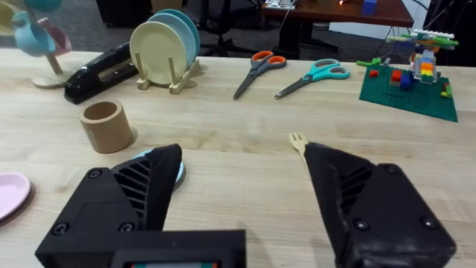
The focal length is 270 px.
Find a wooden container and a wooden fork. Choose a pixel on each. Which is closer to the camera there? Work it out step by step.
Wooden container: at (106, 126), depth ≈ 37.2 cm
Wooden fork: at (298, 143), depth ≈ 41.4 cm
Compare the depths: 37.2 < 41.4
Answer: wooden container
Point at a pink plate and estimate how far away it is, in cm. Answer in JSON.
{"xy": [11, 195], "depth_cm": 33.7}
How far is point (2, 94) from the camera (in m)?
0.502
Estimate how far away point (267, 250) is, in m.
0.294
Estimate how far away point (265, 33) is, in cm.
267.6
